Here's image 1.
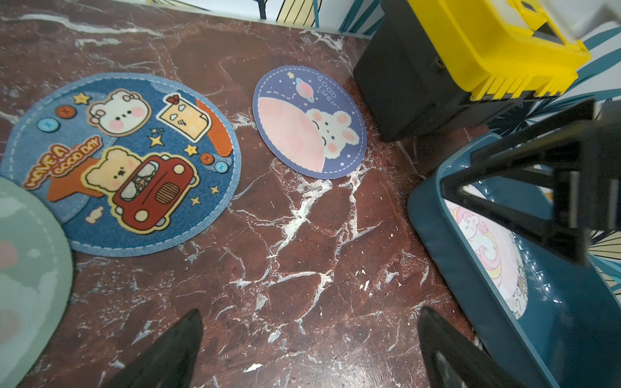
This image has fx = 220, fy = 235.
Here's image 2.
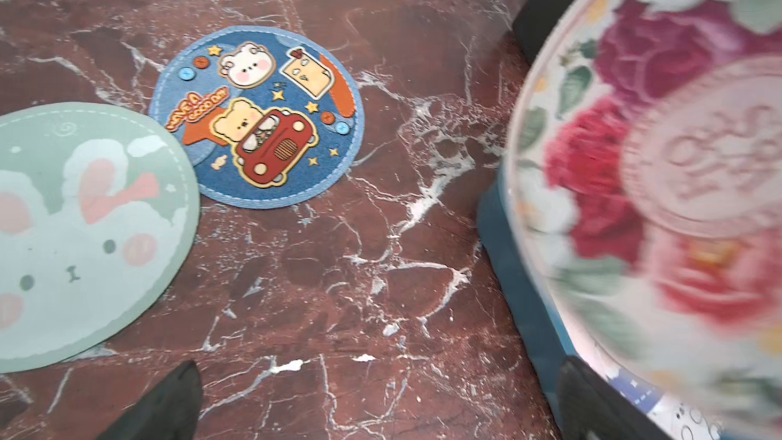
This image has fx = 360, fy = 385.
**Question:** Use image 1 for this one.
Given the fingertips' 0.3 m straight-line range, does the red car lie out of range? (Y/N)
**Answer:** N

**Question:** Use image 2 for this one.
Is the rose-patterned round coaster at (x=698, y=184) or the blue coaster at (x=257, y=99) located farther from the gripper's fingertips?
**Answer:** the blue coaster

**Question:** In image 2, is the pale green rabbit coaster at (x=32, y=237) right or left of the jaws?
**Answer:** left

